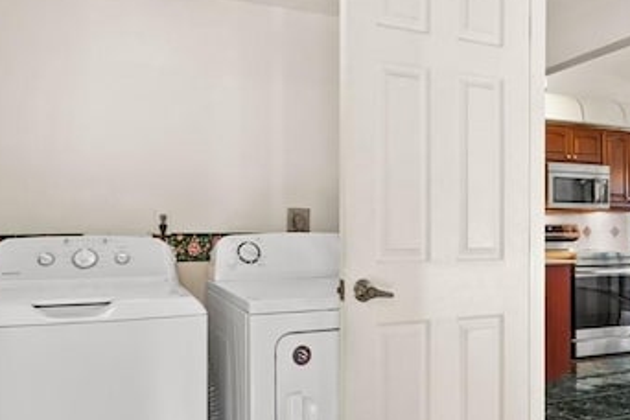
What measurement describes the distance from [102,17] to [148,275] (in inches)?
47.6

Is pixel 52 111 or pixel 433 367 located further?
pixel 52 111

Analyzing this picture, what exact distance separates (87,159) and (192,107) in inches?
21.1

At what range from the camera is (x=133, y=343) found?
1.24 metres

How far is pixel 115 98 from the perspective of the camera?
2169mm

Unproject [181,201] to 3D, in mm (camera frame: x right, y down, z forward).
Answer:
(-636, -36, 2264)

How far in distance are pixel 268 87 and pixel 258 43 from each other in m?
0.22

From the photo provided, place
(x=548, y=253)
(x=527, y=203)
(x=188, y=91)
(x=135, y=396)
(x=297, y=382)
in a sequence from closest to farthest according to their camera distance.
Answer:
(x=135, y=396) < (x=297, y=382) < (x=527, y=203) < (x=188, y=91) < (x=548, y=253)

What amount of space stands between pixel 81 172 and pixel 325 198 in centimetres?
119

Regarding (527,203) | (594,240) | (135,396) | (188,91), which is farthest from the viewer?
(594,240)

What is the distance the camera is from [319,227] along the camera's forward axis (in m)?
2.55

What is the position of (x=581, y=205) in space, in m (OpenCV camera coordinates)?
(2.36, -0.03, 4.71)

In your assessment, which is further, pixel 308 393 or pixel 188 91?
pixel 188 91

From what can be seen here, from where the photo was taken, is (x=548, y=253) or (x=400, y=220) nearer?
(x=400, y=220)

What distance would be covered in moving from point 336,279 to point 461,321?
21.5 inches

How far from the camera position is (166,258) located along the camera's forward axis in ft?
6.15

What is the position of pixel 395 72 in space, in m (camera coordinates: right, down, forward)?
(0.24, -0.42, 1.56)

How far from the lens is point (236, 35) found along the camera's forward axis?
2413 mm

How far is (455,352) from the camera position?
5.35 feet

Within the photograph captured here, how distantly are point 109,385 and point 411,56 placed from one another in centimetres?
130

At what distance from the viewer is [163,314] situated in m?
1.28

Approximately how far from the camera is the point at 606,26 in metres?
2.71

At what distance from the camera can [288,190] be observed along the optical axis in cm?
249
